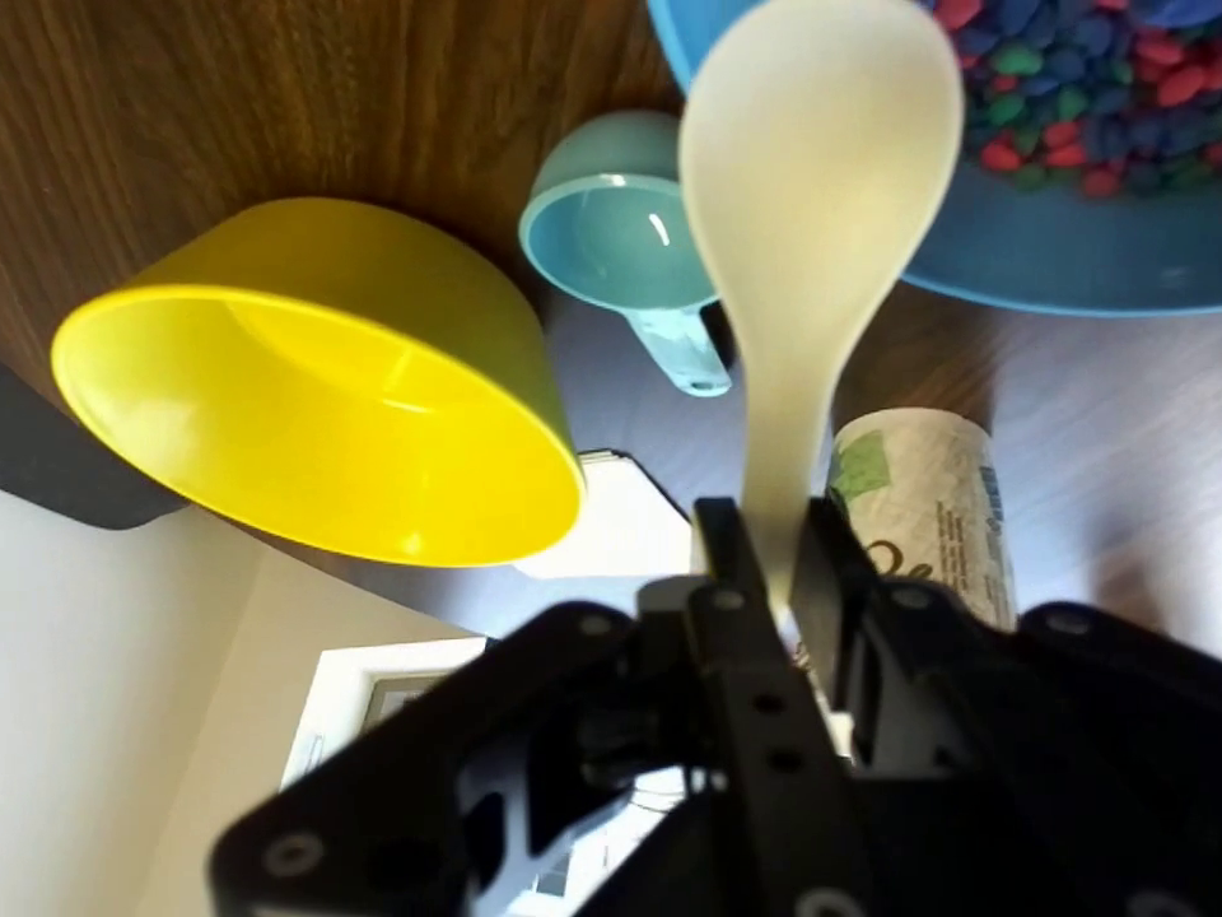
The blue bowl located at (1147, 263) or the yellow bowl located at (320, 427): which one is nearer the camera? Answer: the blue bowl
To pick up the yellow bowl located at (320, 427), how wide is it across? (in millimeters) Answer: ~138 mm
